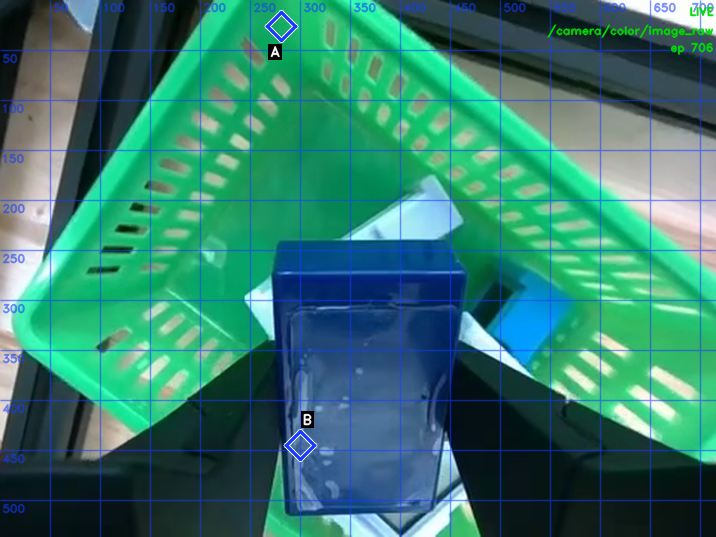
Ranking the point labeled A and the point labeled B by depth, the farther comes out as the point labeled A.
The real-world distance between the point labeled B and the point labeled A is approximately ten centimetres.
